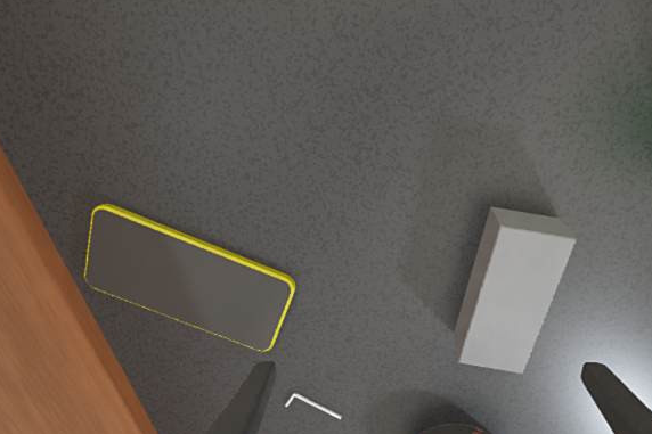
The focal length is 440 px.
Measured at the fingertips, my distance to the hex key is thirty centimetres.
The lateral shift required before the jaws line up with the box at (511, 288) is seven centimetres to the right.
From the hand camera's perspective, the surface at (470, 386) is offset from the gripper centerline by eighteen centimetres down.
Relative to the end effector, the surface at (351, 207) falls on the left.
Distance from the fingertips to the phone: twenty-seven centimetres.
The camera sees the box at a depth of twenty-eight centimetres.
